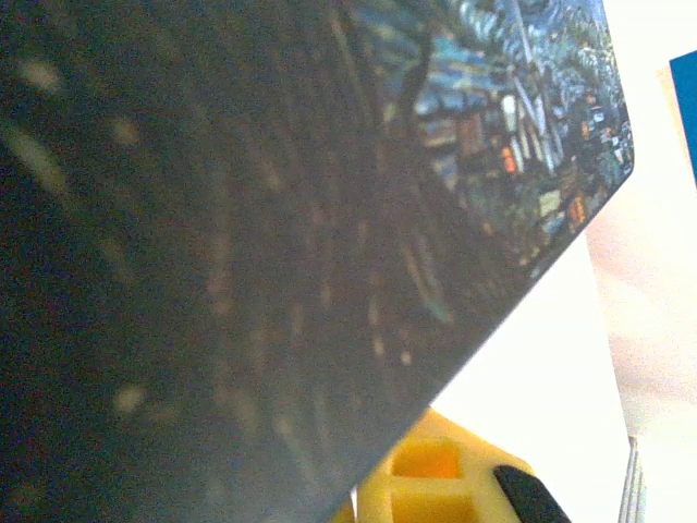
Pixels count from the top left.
Is the spot at x=637, y=207 in front of the spot at x=564, y=484, as seen from the camera?
1. No
2. Yes
1.
Find which of the spot at x=677, y=300 and the spot at x=561, y=451 lies farther from the camera.
1. the spot at x=677, y=300
2. the spot at x=561, y=451
1.
Tell me the distance between the camera and the spot at x=670, y=174.
1. 114.7 cm
2. 79.2 cm
3. 54.7 cm
4. 166.2 cm
3.
How far does the spot at x=613, y=371 lie from the point of view of this shot?
1. 57.1 cm
2. 28.4 cm
3. 7.0 cm
4. 14.1 cm
1.
